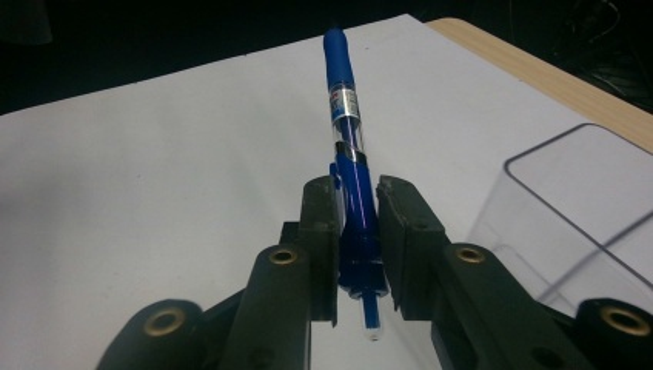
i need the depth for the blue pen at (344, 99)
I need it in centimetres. 11.8
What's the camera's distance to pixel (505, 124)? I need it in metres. 0.311
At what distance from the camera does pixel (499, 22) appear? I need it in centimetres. 126.9
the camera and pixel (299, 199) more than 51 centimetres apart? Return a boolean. false
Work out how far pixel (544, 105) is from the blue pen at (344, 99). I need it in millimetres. 302
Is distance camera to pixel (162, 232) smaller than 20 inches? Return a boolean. true
